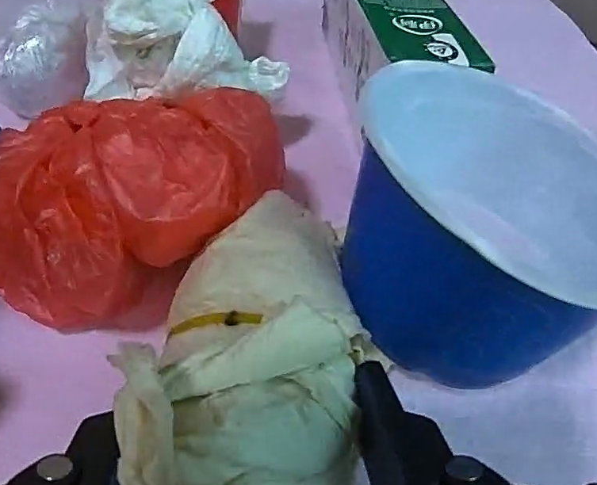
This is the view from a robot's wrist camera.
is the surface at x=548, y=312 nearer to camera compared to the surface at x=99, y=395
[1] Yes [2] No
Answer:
1
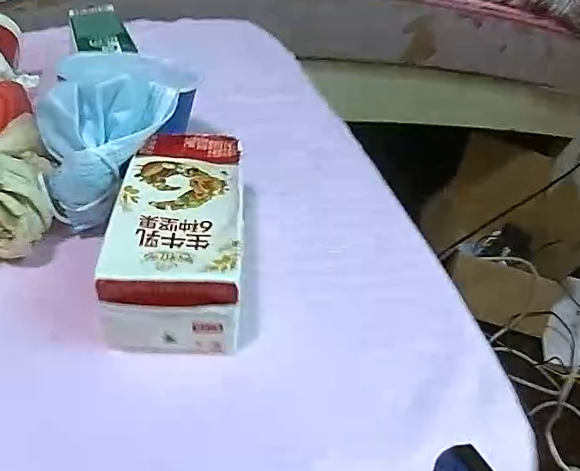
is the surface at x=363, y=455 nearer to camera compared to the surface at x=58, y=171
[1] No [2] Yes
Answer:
2
